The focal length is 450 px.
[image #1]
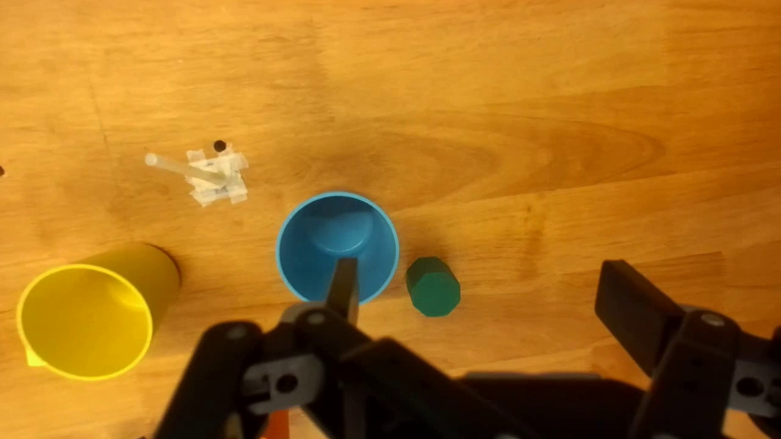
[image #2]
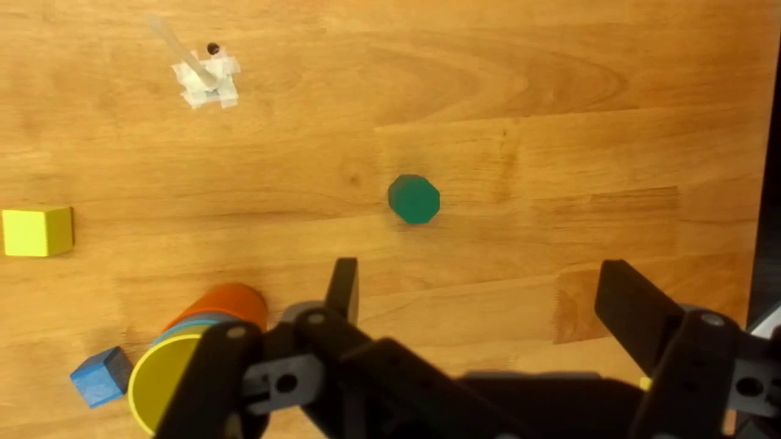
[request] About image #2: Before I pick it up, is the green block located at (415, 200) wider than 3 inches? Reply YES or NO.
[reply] NO.
